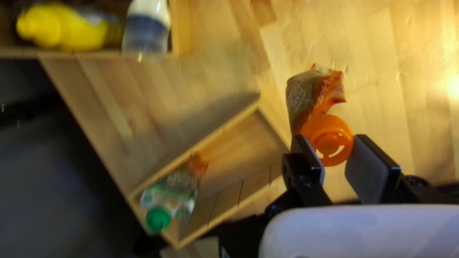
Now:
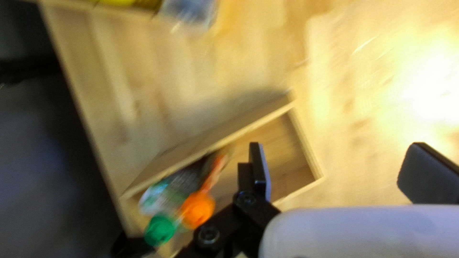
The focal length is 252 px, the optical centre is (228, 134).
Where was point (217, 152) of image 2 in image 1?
[200, 155]
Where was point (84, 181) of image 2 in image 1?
[102, 194]
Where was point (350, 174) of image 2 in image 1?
hidden
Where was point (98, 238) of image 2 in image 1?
[123, 241]
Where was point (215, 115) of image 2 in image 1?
[198, 122]
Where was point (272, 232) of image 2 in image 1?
on the gripper
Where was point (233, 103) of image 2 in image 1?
[212, 109]
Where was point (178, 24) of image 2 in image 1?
[141, 54]
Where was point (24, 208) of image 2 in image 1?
[54, 222]
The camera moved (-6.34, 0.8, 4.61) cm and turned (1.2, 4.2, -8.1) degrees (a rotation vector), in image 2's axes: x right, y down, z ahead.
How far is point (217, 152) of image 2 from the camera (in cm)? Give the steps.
In image 1: (200, 155)
Lens distortion: small
With the camera's turn undone = (200, 155) rotated by (-1.2, -4.2, 8.1) degrees = (178, 155)
Disparity in x = 178 - 217 = -39 px
Pixels from centre = 178 - 228 = -50 px
Depth = (focal length * move right - pixels from centre * move ahead) / disparity = (252 * (-6.34) - (-50) * 4.61) / (-39) = (-1597.68 - (-230.5)) / (-39) = -1367.18 / (-39) = 35.1 cm
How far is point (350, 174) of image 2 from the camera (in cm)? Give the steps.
In image 1: hidden, so can't triangulate
Estimated depth ~ 40.8 cm
